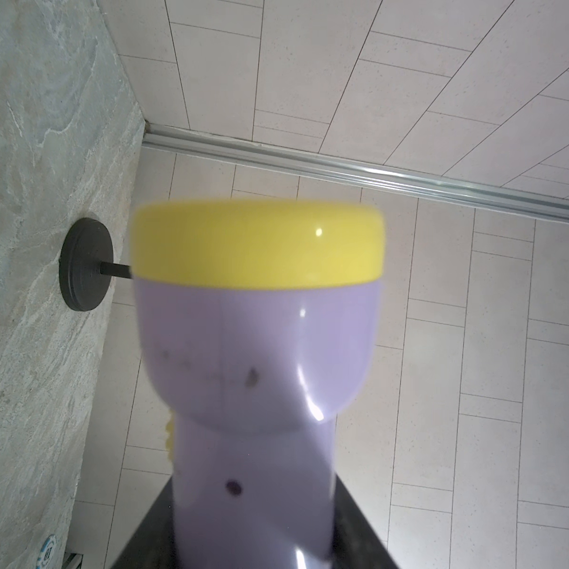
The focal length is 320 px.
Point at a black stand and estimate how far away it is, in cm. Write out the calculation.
Pixel: (88, 267)
Edge pixels: (67, 233), (104, 296)
Size in the image = √((104 - 67)² + (296 - 233)²) = 73 px
Physical size ≈ 9.8 cm
Depth = focal length · physical size / size in the image = 320 · 9.8 / 73 = 43.0 cm
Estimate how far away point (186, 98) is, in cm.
52.9
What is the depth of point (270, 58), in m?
0.44
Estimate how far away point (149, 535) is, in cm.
7.1
